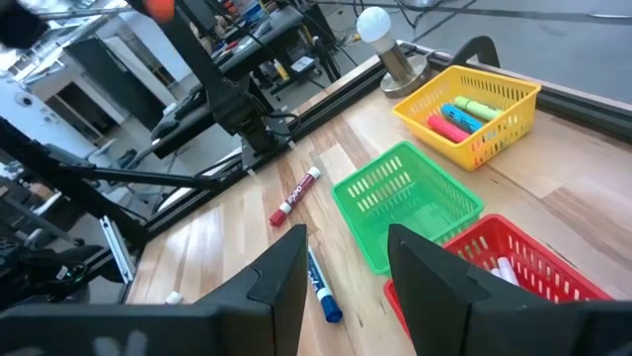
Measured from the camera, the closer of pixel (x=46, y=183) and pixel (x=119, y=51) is pixel (x=46, y=183).
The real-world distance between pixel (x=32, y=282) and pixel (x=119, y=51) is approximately 159.7 in.
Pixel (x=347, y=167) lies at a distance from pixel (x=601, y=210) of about 12.6 in.
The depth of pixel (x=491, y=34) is 89.7 in.
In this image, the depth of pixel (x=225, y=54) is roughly 45.5 in.
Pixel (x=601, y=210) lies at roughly 10.6 in from the camera.
